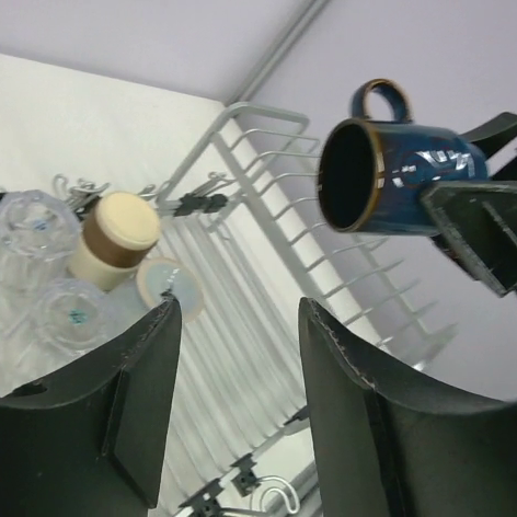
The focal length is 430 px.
- fingers to the dark blue mug at (377, 167) forward along the gripper's axis: 9 cm.
- the dark blue mug at (377, 167) sideways correction: Right: 7 cm.
